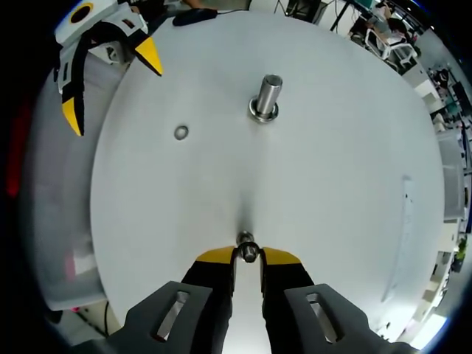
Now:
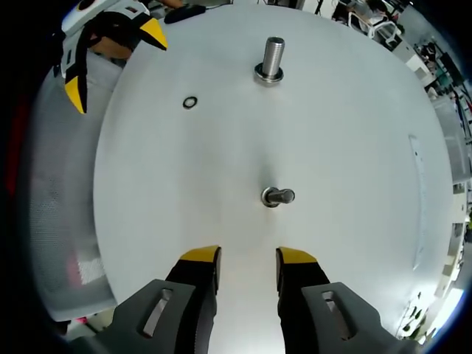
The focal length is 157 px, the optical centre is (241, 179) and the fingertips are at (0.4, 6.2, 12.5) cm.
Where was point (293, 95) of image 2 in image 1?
[286, 134]
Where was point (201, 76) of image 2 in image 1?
[196, 103]
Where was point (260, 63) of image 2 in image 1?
[255, 100]
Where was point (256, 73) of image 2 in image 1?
[250, 109]
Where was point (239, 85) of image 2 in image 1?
[232, 120]
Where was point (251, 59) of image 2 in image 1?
[250, 88]
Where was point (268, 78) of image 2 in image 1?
[262, 117]
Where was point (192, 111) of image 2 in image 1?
[182, 143]
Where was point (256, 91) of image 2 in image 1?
[248, 129]
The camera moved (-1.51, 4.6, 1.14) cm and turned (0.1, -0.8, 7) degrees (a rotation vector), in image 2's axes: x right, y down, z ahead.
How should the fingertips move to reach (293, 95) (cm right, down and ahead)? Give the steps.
Match in image 1: (286, 134)
Lens distortion: too large to triangulate
Depth by eye ~ 16.8 cm
Right of the camera ~ 6.5 cm
Down from the camera ~ -10.5 cm
Offset = (right, down, depth) - fingertips = (6.5, -10.5, 16.8) - (0.4, 6.2, 12.5) = (6.1, -16.7, 4.3) cm
Would closing now pinch that exact spot? no
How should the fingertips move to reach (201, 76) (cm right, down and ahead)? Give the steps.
Match in image 1: (196, 103)
Lens distortion: too large to triangulate
Depth by eye ~ 17.1 cm
Right of the camera ~ -5.2 cm
Down from the camera ~ -13.8 cm
Offset = (right, down, depth) - fingertips = (-5.2, -13.8, 17.1) - (0.4, 6.2, 12.5) = (-5.6, -20.0, 4.6) cm
Would closing now pinch that exact spot? no
